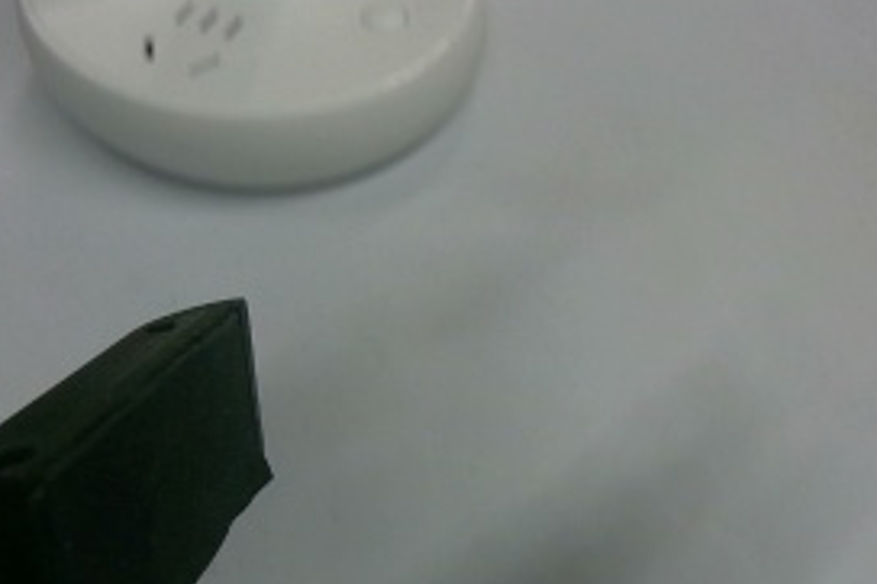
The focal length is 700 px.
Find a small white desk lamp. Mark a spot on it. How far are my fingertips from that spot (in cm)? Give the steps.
Where the fingertips would meet: pixel (595, 347), depth ≈ 11.4 cm
Small white desk lamp: pixel (253, 43), depth ≈ 16.8 cm
Forward = object depth − fingertip depth = 16.8 − 11.4 = 5.4 cm
Right of the fingertips ≈ -7.8 cm
Down from the fingertips ≈ -7.0 cm
Distance = √(forward² + right² + down²) = √(5.4² + (-7.8)² + (-7.0)²) = 11.8 cm
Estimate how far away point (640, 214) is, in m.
0.197
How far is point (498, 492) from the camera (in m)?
0.151
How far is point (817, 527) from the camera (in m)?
0.157
